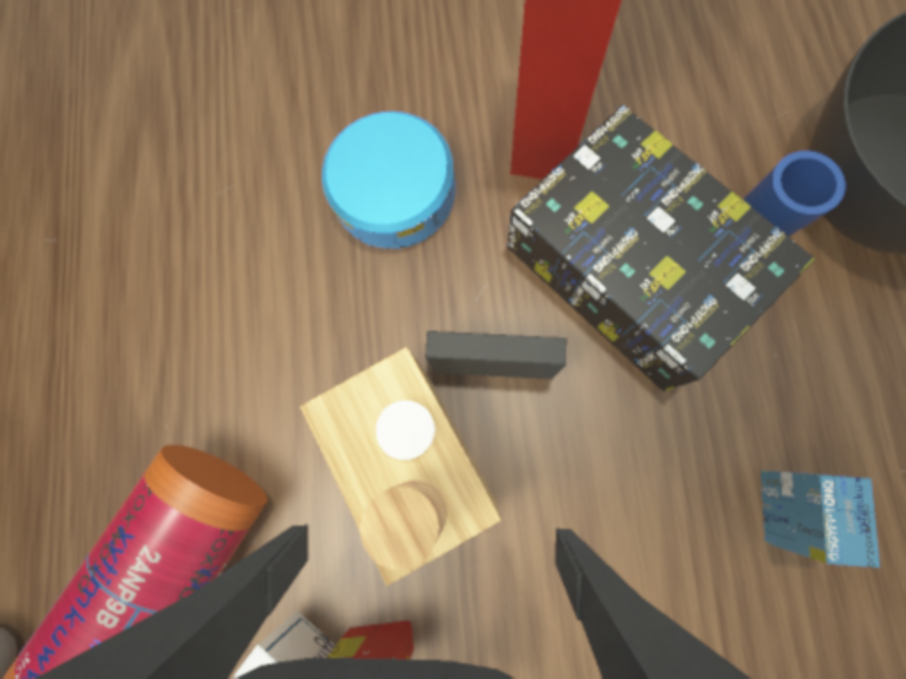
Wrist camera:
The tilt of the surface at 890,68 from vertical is 18°.
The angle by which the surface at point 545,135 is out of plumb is 0°.
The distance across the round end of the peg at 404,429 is 0.027 m.
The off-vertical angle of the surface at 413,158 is 90°.
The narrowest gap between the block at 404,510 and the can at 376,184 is 0.083 m.
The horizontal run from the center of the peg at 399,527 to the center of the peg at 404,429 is 0.039 m.
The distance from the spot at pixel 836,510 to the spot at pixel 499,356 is 0.177 m.
